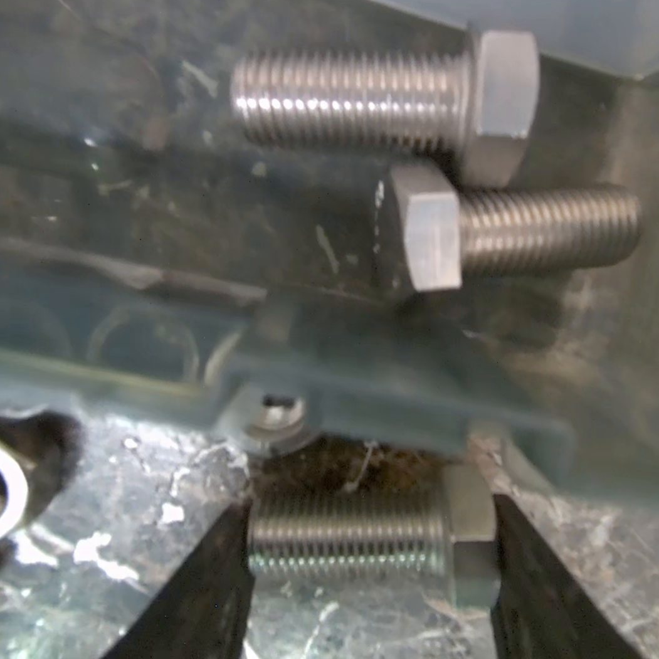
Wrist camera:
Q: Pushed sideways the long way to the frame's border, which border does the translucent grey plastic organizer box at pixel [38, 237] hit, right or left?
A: right
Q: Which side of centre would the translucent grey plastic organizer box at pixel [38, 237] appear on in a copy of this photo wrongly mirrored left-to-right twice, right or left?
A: left
